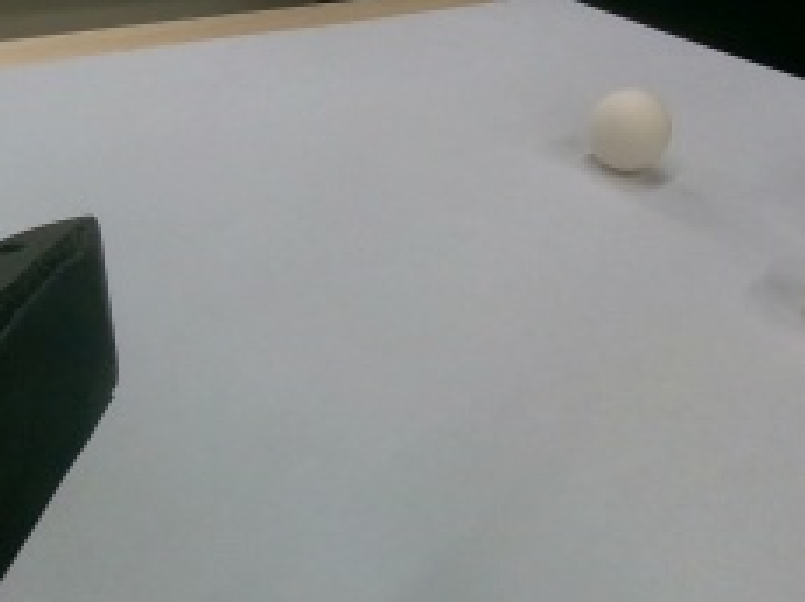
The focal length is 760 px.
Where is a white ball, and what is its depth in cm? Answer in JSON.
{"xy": [628, 120], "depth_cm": 35.2}
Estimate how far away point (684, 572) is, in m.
0.18
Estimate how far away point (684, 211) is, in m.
0.34
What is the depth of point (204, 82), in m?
0.41
